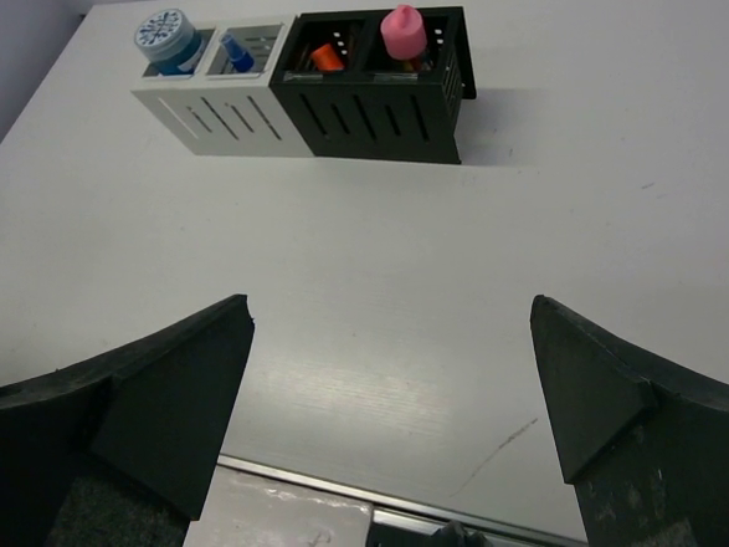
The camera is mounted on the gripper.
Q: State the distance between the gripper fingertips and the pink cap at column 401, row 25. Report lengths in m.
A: about 0.391 meters
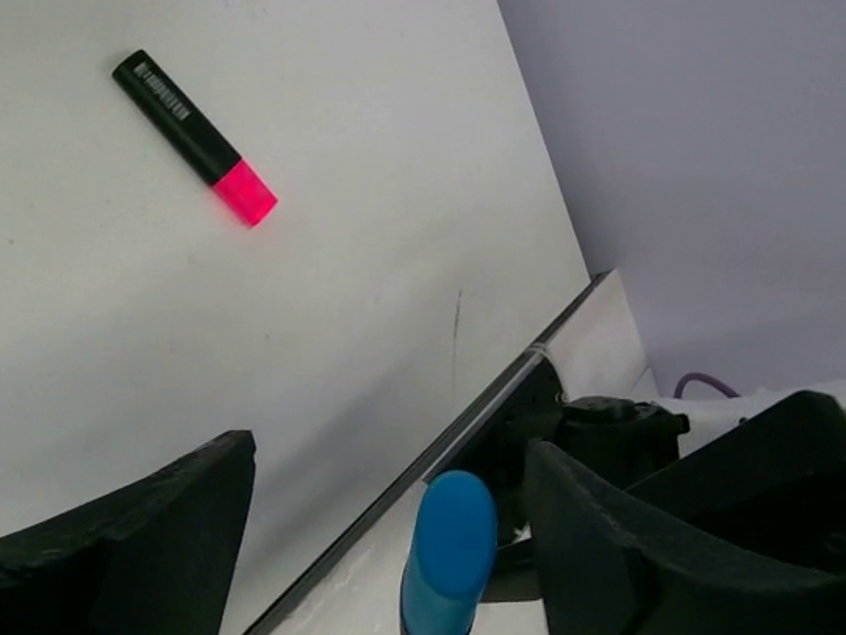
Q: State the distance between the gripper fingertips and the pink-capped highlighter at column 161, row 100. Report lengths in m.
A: about 0.271 meters
